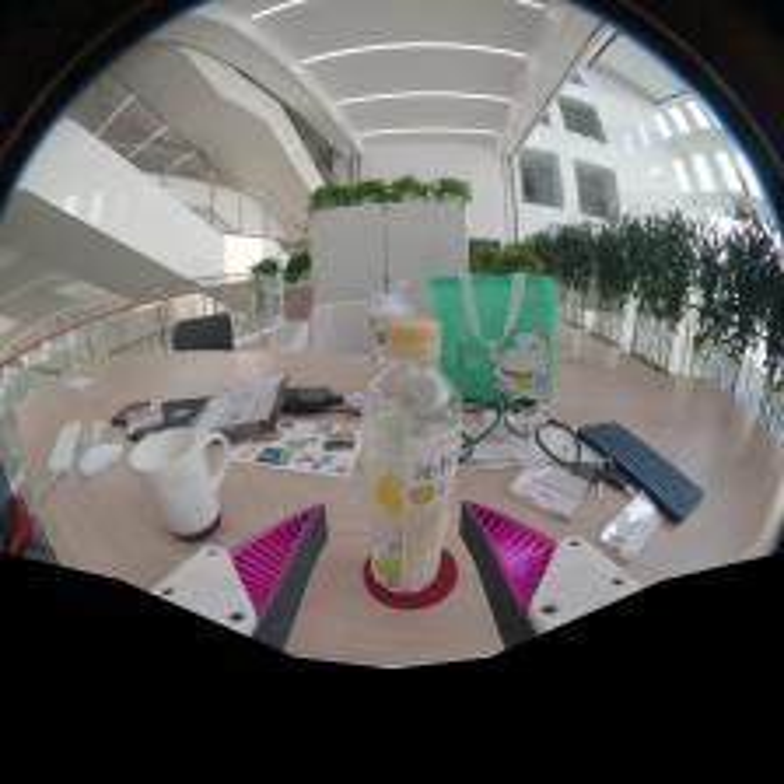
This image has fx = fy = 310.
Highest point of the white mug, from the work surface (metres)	0.107
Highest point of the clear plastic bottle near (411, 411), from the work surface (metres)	0.222
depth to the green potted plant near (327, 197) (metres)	2.665
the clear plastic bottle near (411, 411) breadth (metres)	0.054
